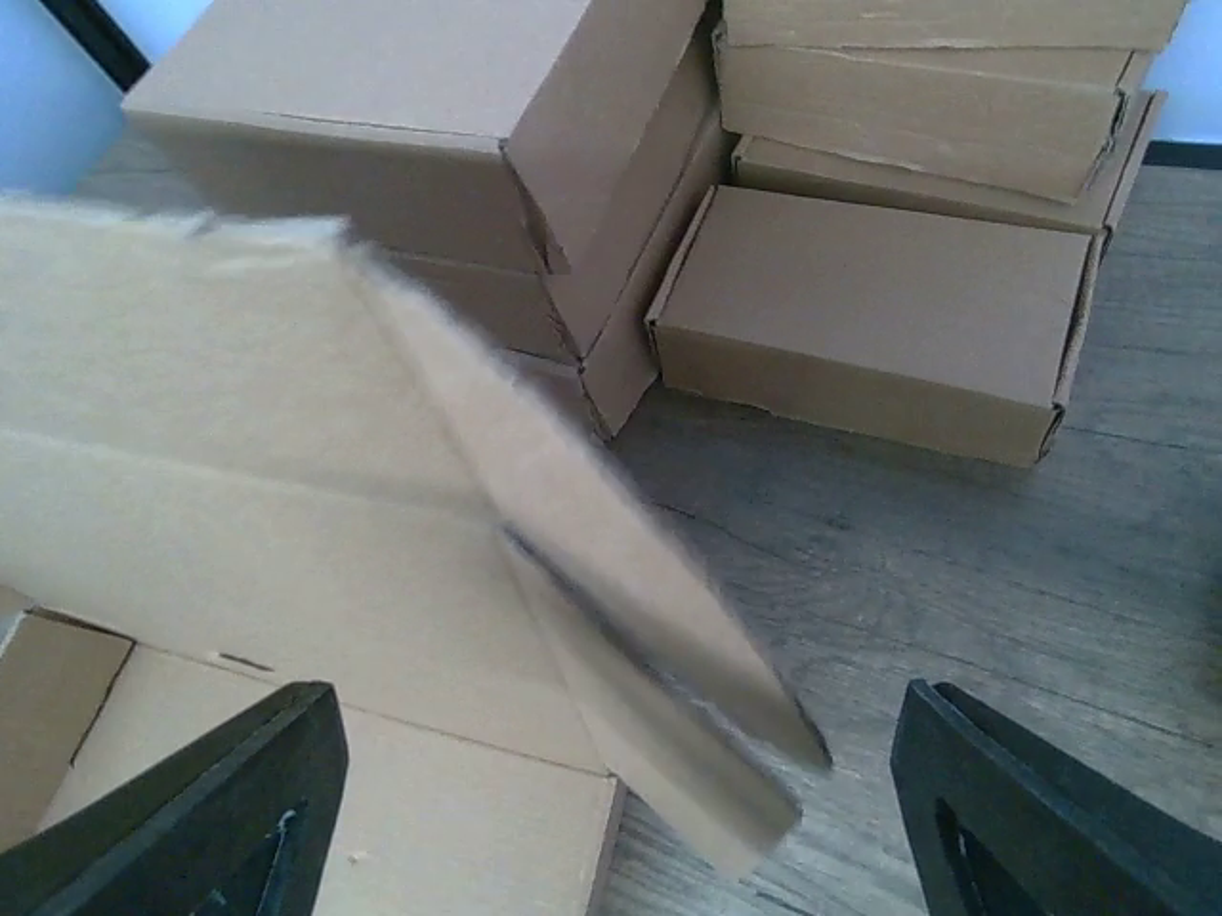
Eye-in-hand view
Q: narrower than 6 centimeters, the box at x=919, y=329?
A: nope
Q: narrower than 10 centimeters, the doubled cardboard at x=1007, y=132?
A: yep
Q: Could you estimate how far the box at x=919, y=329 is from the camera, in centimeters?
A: 32.1 centimeters
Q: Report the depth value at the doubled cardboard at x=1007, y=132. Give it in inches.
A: 12.7 inches
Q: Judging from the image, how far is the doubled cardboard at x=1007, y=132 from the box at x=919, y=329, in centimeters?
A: 9.5 centimeters
